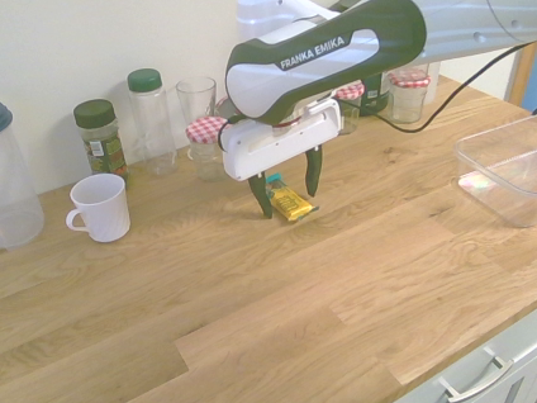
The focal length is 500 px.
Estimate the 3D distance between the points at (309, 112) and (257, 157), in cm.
10.1
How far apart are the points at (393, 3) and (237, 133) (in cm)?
32.6
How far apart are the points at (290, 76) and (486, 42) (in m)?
0.182
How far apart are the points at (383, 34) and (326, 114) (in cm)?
34.3
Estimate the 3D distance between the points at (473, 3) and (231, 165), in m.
0.400
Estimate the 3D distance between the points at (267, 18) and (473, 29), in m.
0.282
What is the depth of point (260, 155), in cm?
73.2
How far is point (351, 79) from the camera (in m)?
0.465
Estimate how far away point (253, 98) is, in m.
0.548
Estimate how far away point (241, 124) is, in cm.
70.8
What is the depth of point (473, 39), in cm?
40.7
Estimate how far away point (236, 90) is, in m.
0.562
